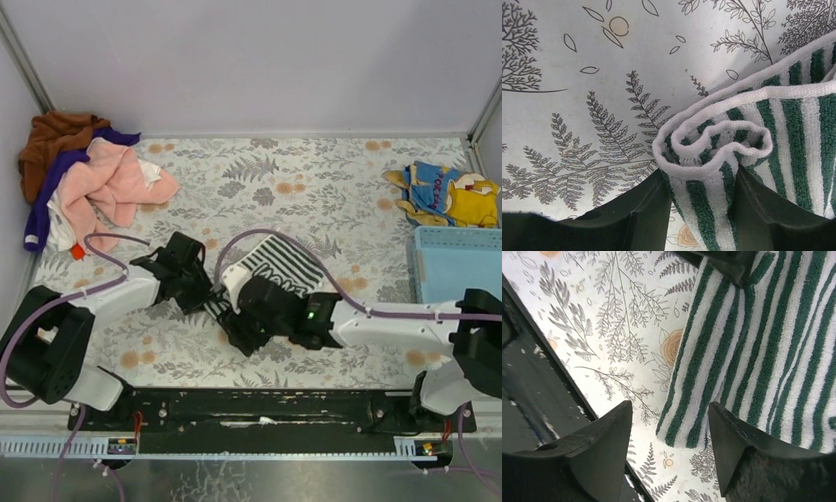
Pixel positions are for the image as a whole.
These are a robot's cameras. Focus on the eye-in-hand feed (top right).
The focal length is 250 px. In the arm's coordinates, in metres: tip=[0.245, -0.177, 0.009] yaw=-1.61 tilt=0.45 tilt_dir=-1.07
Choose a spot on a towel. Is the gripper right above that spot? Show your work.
Towel: pixel (809, 126)
Where the gripper would land: (701, 167)
Error right in the image ≈ 0.049 m
Error up in the image ≈ 0.031 m
Image right, in the arm's axes = (cos(yaw), sin(yaw)) = (cos(-1.61), sin(-1.61)) = (-0.039, -0.999)
Image up, in the arm's axes = (-sin(yaw), cos(yaw)) = (0.999, -0.039)
Move = error right · image right + error up · image up = 0.049 · (-0.039, -0.999) + 0.031 · (0.999, -0.039) = (0.029, -0.050) m
Goal = tip + move = (0.245, -0.177) + (0.029, -0.050) = (0.274, -0.227) m
Length of the move = √(0.029² + (-0.050)²) = 0.058 m
Lined up (within 0.02 m)? 0.058 ≥ 0.02, so no
